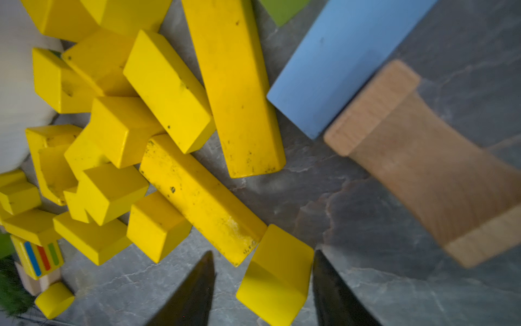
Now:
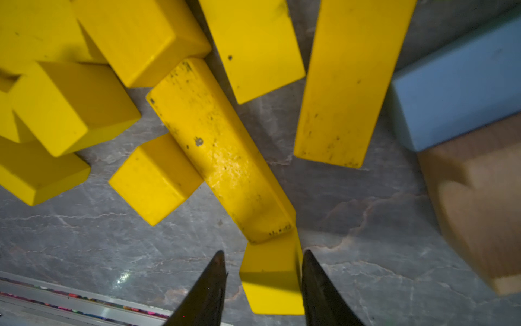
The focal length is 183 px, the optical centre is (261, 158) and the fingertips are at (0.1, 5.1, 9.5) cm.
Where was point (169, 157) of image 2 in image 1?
[155, 206]
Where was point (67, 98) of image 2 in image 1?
[97, 186]
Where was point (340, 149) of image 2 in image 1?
[256, 160]
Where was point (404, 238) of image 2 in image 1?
[382, 230]
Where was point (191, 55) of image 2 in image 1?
[154, 134]
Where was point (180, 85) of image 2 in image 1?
[151, 156]
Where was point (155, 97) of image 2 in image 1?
[143, 169]
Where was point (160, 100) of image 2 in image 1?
[145, 169]
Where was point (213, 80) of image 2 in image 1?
[172, 144]
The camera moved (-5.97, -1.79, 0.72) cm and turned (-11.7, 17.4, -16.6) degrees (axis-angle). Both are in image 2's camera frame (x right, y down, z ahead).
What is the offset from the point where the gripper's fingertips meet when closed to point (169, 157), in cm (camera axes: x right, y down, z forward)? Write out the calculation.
In image 1: (155, 206)
Lens distortion: small
With the camera's turn undone = (155, 206) rotated by (11.7, -17.4, 16.6) degrees = (58, 126)
Parallax in x = 58 - 169 = -111 px
Pixels from centre = 58 - 261 = -203 px
Depth = (focal length · move right - pixels from centre · move ahead) / parallax = (183 · (-5.97) - (-203) · 0.72) / (-111) = (-1092.51 - (-146.16)) / (-111) = -946.35 / (-111) = 8.5 cm
Right of the camera = (x - centre x) · depth / focal length = (169 - 261) · 8.5 / 183 = -4.3 cm
Down from the camera = (y - centre y) · depth / focal length = (157 - 158) · 8.5 / 183 = 0.0 cm
Offset = (right, down, depth) - fingertips = (-4.3, 0.0, 8.5) - (0.1, 5.1, 9.5) = (-4.4, -5.1, -1.0) cm
Would closing now pinch that exact spot? no
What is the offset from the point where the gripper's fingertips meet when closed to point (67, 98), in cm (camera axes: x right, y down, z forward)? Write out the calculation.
In image 1: (97, 186)
Lens distortion: small
With the camera's turn undone = (97, 186) rotated by (11.7, -17.4, 16.6) degrees = (-48, 71)
Parallax in x = -48 - 67 = -115 px
Pixels from centre = -48 - 261 = -309 px
Depth = (focal length · move right - pixels from centre · move ahead) / parallax = (183 · (-5.97) - (-309) · 0.72) / (-115) = (-1092.51 - (-222.48)) / (-115) = -870.03 / (-115) = 7.6 cm
Right of the camera ≈ -8.1 cm
Down from the camera ≈ -2.3 cm
Offset = (right, down, depth) - fingertips = (-8.1, -2.3, 7.6) - (0.1, 5.1, 9.5) = (-8.2, -7.4, -1.9) cm
Would closing now pinch that exact spot? no
